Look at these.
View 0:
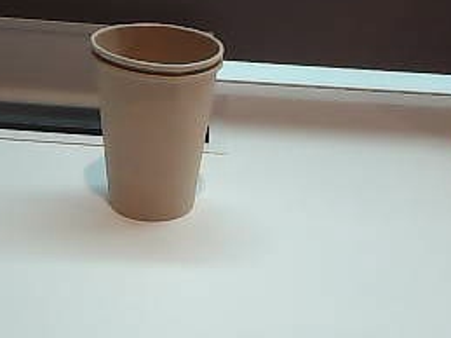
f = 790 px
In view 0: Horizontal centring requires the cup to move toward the right.
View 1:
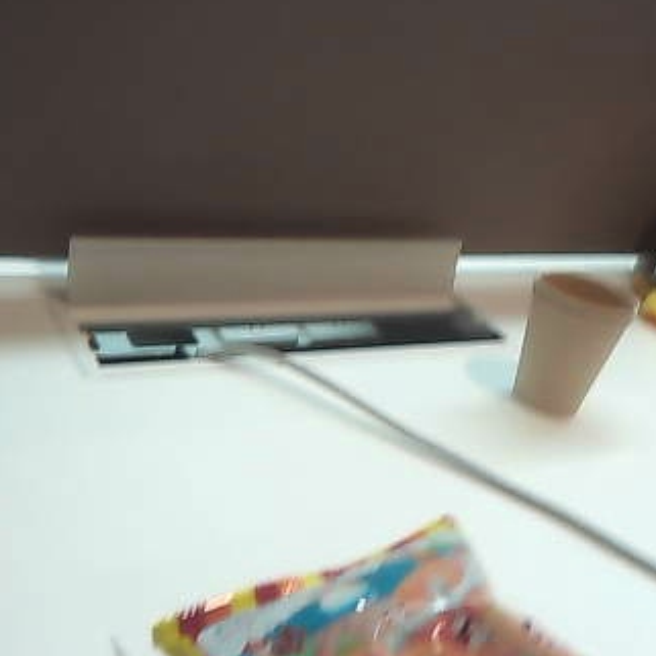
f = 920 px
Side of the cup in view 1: right.
